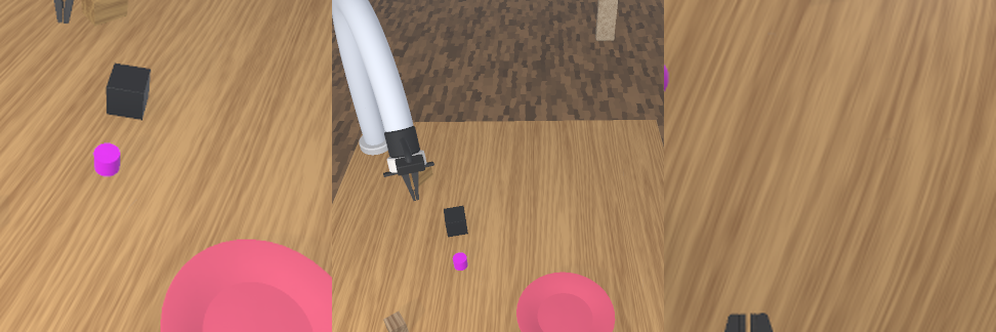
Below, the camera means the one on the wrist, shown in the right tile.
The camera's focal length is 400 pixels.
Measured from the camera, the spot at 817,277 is 236 mm away.
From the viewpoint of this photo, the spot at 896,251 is 248 mm away.
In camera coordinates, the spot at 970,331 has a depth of 261 mm.
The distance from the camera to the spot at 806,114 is 238 mm.
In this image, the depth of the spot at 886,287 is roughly 246 mm.
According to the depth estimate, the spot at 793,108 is 237 mm from the camera.
